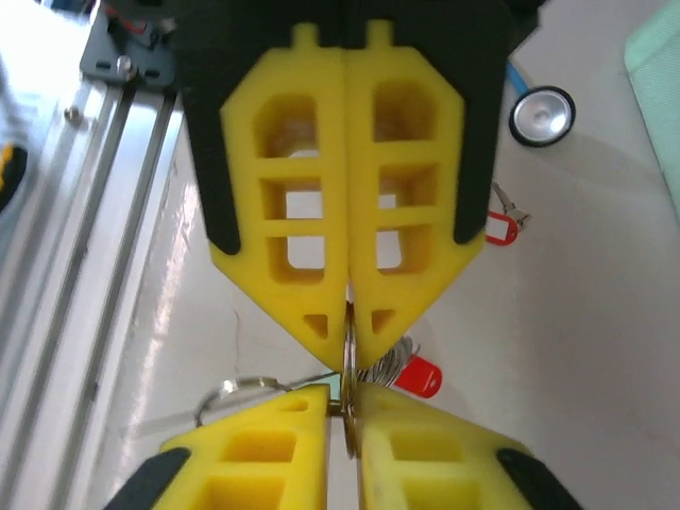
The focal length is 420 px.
Which of the gripper's sides, right or left, faces away from the red-tagged key @ (502, 227) from the wrist camera's view?
left

In the camera view, which side of the red-tagged key @ (502, 227), right or left, faces away from the gripper?
right

Were the photo printed and hung upside down on a wall, which of the round metal disc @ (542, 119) or the red-tagged key @ (502, 227) would be seen nearer the floor?
the round metal disc

If only the round metal disc can be moved, which way, right or left, should it go in the camera image to line up with the gripper?
left

